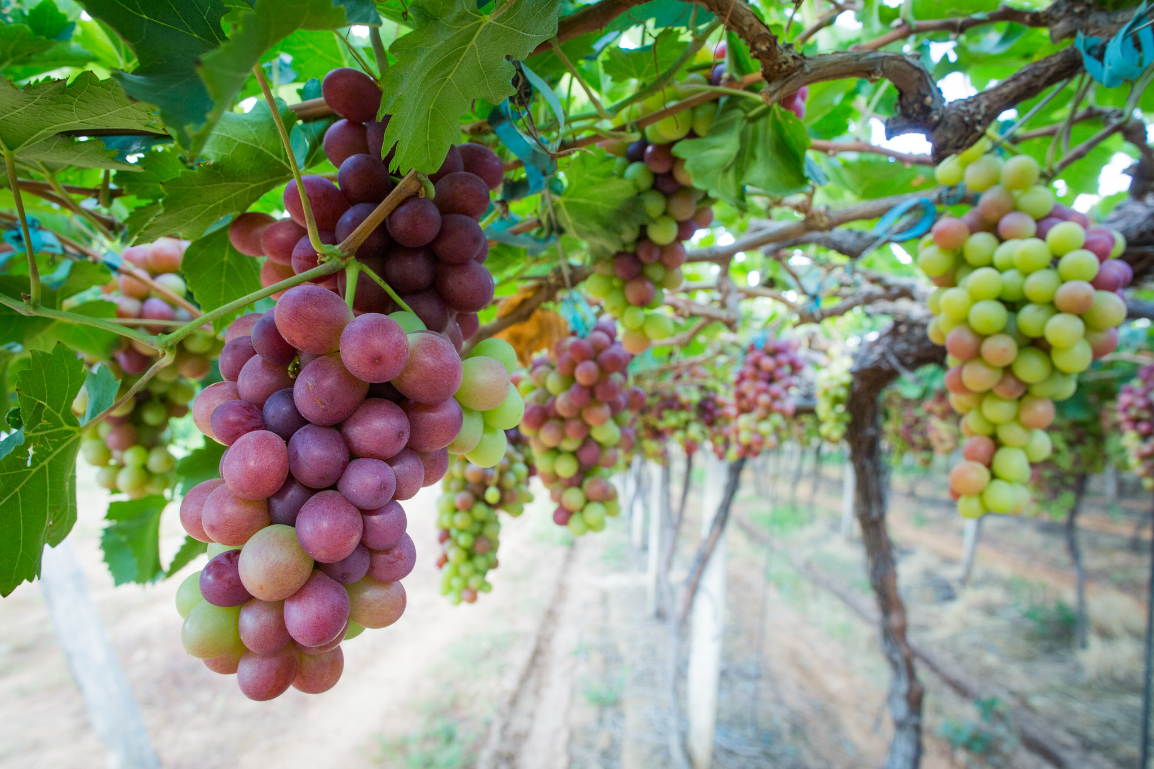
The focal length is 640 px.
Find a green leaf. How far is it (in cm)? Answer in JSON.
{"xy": [224, 174], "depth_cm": 34.6}
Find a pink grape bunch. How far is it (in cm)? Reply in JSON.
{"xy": [313, 484], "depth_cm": 27.1}
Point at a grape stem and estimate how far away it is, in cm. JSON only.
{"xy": [292, 161], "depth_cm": 28.0}
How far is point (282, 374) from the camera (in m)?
0.294
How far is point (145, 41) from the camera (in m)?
0.271
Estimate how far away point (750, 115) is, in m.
0.464
